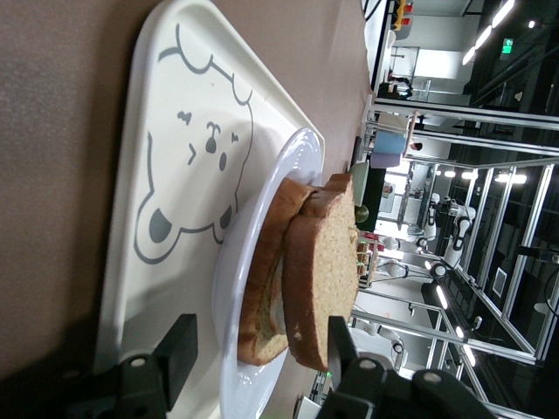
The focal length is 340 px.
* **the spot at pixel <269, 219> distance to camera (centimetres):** 21
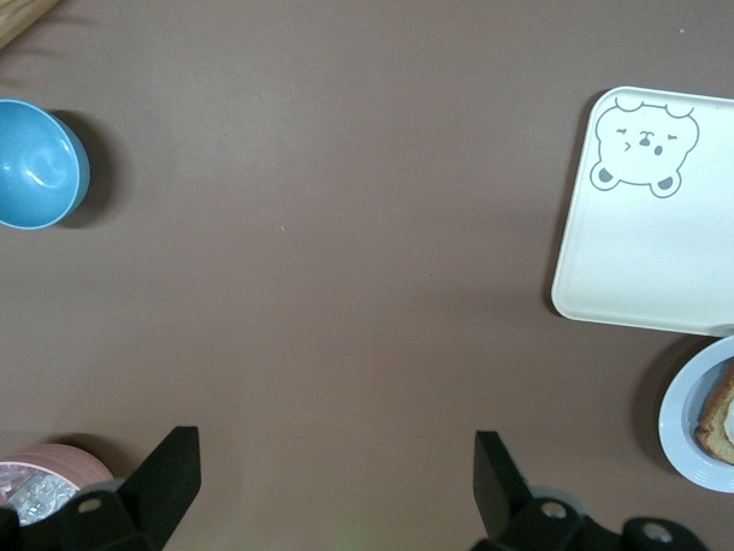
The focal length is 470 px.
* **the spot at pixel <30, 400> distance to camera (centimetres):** 61
